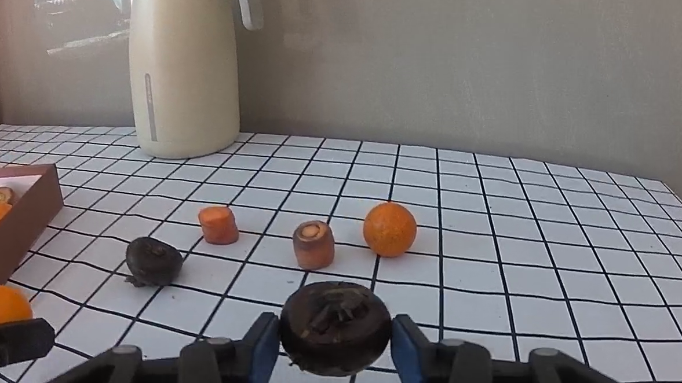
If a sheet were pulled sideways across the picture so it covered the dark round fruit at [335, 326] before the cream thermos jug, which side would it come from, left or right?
right
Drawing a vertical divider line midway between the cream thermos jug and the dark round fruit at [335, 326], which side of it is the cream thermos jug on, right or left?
left
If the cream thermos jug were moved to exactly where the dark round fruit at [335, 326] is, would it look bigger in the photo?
yes
